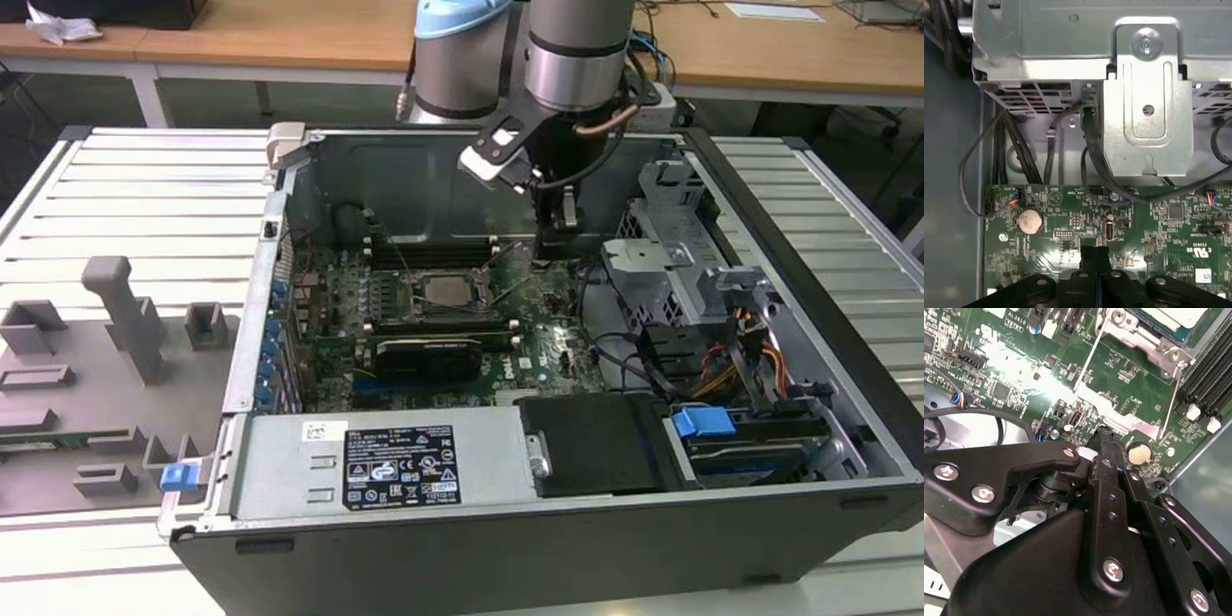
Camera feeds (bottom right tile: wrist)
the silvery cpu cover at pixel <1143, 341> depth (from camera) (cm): 16.6
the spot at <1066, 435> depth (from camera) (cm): 21.5
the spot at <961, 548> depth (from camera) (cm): 6.5
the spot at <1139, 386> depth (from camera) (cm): 18.8
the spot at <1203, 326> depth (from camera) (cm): 16.2
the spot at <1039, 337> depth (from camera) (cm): 17.3
